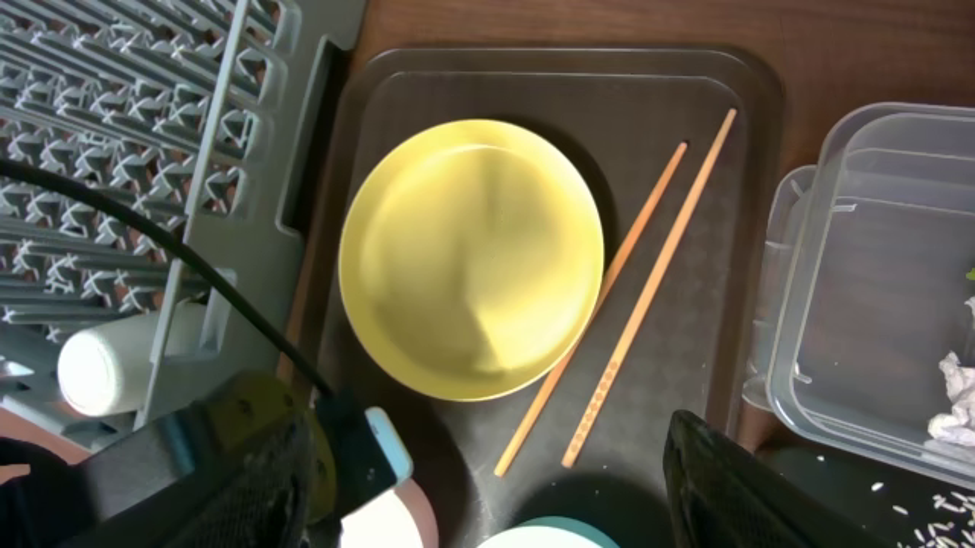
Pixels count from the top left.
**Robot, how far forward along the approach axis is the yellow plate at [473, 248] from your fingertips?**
roughly 0.246 meters

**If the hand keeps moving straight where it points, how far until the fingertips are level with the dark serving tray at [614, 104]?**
roughly 0.266 meters

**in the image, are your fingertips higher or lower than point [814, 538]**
higher

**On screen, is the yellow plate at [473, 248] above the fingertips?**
yes

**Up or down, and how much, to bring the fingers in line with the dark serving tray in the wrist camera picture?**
0.037 meters up

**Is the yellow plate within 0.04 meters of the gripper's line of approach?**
no

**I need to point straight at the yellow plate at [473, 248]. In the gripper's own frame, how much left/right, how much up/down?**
0.009 meters left / 0.056 meters down

